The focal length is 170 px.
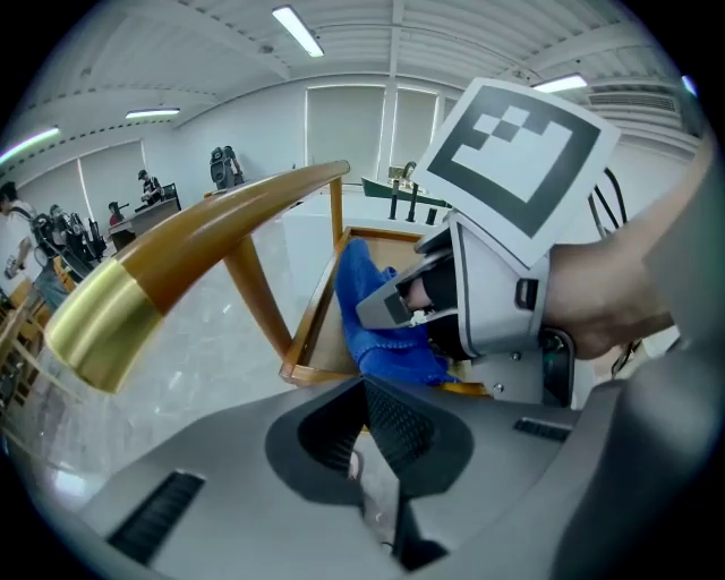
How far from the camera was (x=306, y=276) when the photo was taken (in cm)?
103.6

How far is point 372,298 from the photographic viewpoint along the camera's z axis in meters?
0.132

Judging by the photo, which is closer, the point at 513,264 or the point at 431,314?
the point at 513,264

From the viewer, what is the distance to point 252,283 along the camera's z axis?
0.312 ft

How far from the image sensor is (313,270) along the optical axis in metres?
1.001

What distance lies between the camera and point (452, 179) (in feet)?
0.223

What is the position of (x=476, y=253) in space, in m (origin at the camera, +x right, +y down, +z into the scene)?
(0.052, -0.017, 0.068)

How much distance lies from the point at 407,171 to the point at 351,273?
0.924 m

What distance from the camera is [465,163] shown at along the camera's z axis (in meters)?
0.062

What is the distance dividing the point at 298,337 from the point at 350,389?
0.095 metres

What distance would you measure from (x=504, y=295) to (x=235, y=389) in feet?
3.289

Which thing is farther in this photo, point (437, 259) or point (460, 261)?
point (437, 259)

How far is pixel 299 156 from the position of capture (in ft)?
9.125

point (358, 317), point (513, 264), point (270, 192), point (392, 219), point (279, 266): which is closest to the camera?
point (513, 264)

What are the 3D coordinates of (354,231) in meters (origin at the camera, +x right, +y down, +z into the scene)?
(-0.014, -0.120, 0.330)

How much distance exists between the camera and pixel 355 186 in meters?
3.240

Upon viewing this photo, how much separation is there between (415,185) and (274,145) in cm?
364.2

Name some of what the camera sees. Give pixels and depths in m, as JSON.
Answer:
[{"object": "cloth", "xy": [380, 330], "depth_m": 0.142}]
